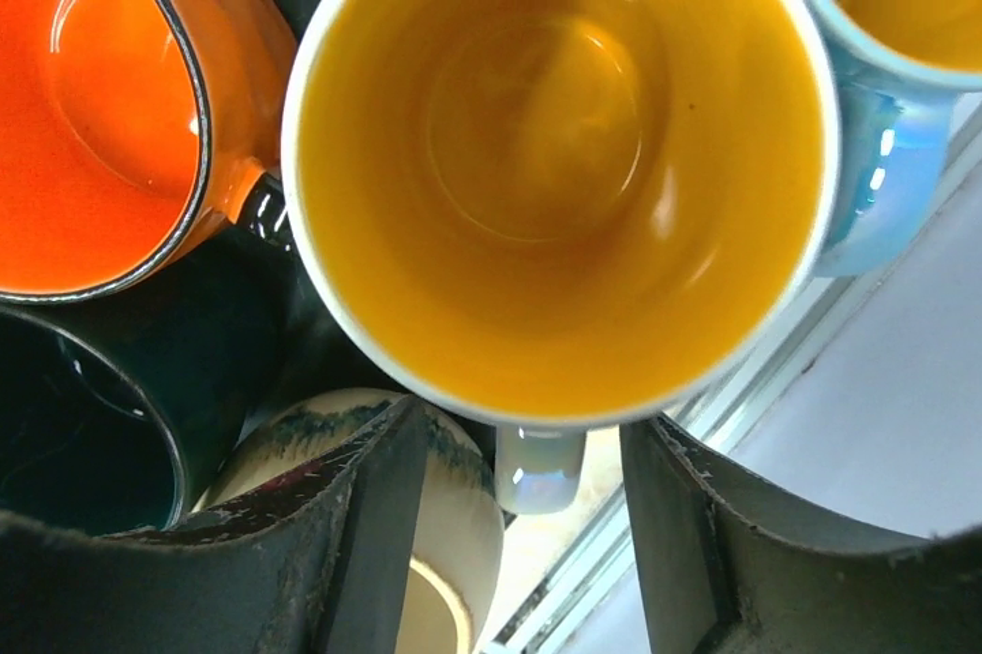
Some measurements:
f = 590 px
Question: Please say if the orange mug at pixel (x=122, y=98) is on the left or right of the tool. Reply in plain English.
Answer: For alignment with the orange mug at pixel (x=122, y=98), the direction of travel is left.

Question: I need to know whether the light blue mug at pixel (x=900, y=71) is less than 14 centimeters from the hand's fingertips. Reply YES or NO.
Answer: YES.

Question: The gripper tips — how far from the dark green mug at pixel (x=126, y=371)? Reply in plain English.
Answer: Right now, the dark green mug at pixel (x=126, y=371) is 9.5 centimeters from the gripper tips.

Question: How far does the arm still need to advance before the fingertips are even with the orange mug at pixel (x=122, y=98)? Reply in plain English.
Answer: The approach depth from the fingertips to the orange mug at pixel (x=122, y=98) is about 9.8 centimeters.

